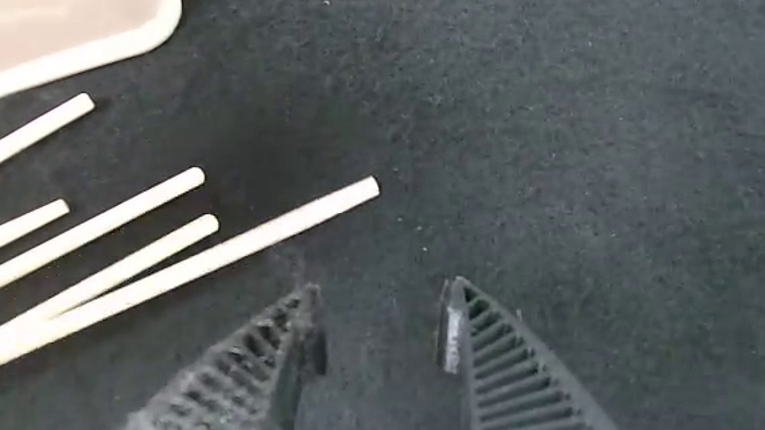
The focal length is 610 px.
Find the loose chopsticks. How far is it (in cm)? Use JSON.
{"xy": [148, 258], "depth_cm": 18.5}
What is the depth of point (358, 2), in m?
0.217
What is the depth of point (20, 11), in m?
0.187
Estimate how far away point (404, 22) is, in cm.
21.3
